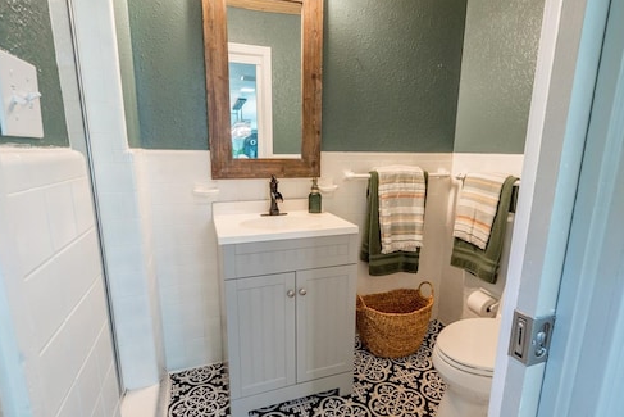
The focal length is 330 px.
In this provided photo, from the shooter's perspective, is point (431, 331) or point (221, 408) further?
point (431, 331)

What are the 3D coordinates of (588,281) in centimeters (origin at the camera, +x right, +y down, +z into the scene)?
(38, 10, 45)

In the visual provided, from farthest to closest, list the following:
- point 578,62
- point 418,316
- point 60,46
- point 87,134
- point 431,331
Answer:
point 431,331 > point 418,316 > point 87,134 > point 60,46 > point 578,62

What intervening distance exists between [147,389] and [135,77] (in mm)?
1449

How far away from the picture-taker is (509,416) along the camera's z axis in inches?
21.3

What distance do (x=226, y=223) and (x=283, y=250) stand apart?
1.17 ft

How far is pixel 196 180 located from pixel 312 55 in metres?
0.86

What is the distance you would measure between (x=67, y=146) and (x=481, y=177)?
5.75ft

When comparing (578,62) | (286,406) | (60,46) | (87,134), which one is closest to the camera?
(578,62)

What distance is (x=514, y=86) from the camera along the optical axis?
5.56ft

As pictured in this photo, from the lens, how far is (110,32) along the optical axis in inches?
50.3

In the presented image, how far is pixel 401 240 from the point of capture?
193 cm

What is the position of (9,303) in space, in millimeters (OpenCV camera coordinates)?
(-366, 116, 404)

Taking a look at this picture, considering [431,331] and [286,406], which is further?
[431,331]

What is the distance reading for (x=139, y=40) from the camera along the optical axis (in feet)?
4.96

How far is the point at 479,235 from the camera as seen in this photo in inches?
68.9

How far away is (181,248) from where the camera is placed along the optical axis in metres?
1.71

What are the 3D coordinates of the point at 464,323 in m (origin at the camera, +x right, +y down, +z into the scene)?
(0.68, 0.52, 1.46)

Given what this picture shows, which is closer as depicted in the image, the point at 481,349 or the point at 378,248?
the point at 481,349

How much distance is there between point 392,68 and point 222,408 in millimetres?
1975

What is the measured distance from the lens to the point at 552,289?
48 cm

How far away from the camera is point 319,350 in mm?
1518

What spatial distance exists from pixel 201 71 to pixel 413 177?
48.9 inches
